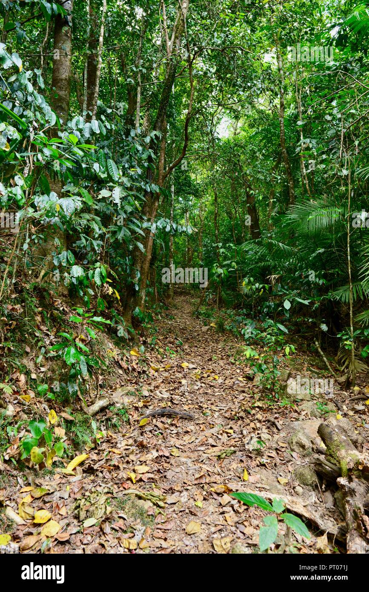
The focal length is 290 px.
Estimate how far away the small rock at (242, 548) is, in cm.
186.4
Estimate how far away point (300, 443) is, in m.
2.961
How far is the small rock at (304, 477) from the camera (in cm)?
253.5
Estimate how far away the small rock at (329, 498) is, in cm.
231.1
